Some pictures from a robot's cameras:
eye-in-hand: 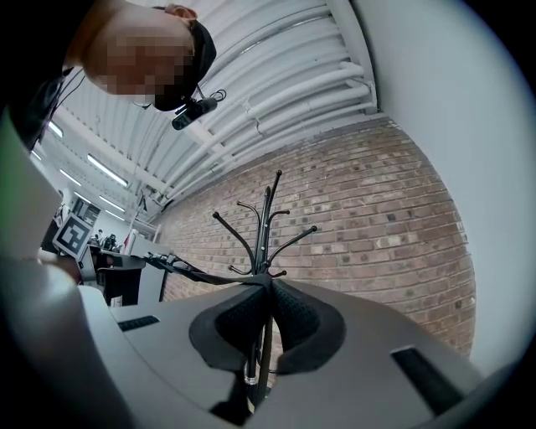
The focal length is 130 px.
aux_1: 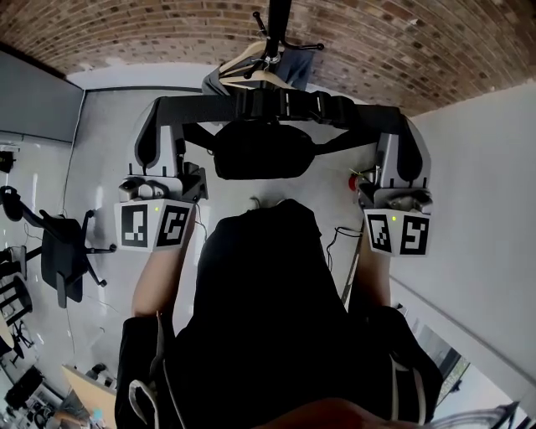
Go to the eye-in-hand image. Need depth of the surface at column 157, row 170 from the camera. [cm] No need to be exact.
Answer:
Approx. 202 centimeters.
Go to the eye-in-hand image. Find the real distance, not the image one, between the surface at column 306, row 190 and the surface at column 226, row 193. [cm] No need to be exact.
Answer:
Approx. 89 centimeters.
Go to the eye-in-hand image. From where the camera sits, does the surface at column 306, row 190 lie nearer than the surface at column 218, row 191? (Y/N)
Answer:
Y.
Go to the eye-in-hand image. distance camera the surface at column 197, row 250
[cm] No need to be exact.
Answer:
Approx. 115 centimeters.
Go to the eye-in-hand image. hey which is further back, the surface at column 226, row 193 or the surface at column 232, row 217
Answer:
The surface at column 226, row 193.
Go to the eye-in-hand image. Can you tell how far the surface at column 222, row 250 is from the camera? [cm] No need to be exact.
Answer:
Approx. 96 centimeters.
